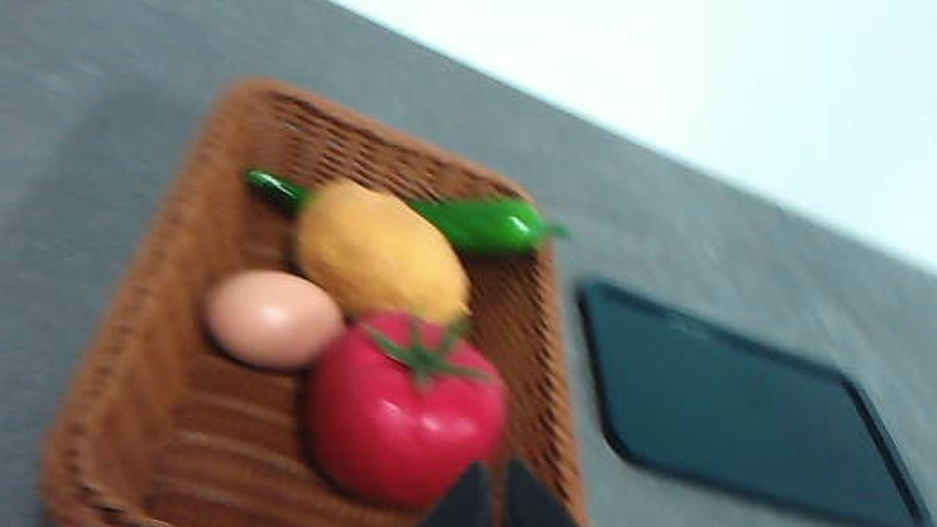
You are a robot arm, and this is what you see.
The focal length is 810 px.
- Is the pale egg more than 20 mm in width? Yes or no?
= yes
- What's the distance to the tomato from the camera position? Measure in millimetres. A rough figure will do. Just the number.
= 309
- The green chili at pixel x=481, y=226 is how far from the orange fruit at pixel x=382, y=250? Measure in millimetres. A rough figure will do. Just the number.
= 80
